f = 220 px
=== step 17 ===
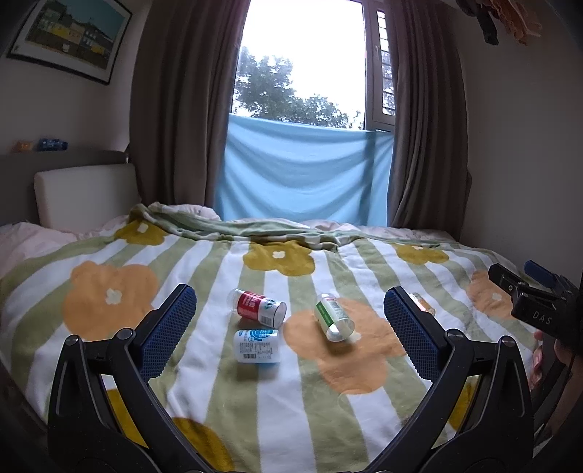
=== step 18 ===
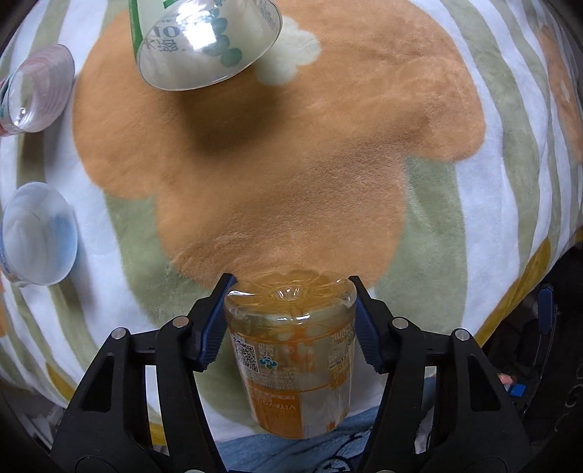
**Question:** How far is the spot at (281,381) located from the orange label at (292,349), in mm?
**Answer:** 18

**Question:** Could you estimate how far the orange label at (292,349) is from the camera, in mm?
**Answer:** 73

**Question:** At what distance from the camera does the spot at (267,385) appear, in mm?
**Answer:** 77

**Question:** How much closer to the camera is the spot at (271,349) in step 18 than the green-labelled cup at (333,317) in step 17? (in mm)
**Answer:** 319

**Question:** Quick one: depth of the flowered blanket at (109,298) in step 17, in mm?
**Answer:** 365

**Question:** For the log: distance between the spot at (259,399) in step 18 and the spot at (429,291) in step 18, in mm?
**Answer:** 133

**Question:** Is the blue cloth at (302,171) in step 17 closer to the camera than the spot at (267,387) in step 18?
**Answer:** Nope.

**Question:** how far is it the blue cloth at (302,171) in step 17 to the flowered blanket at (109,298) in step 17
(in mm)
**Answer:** 1143

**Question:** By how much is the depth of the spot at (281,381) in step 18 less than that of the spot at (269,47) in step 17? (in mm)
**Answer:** 994

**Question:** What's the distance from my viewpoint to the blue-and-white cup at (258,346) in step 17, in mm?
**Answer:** 323

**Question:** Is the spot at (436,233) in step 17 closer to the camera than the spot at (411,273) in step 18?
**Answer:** Nope.

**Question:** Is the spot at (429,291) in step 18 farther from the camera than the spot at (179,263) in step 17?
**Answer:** Nope.

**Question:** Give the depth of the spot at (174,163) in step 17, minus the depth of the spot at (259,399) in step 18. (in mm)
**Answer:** 953

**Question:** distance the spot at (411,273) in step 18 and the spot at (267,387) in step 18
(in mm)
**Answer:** 115

